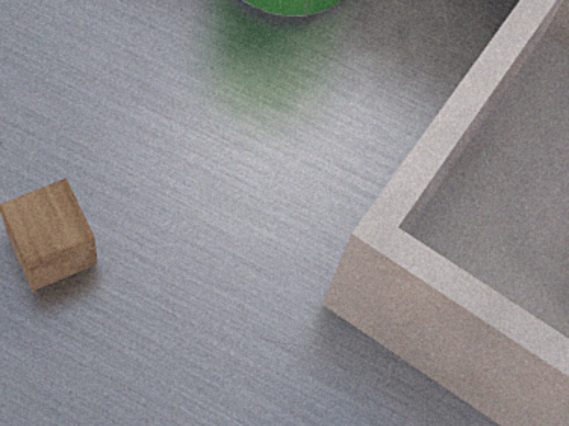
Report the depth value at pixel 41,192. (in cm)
42.8 cm
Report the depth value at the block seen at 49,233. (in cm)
42.1 cm
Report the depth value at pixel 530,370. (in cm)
38.6 cm
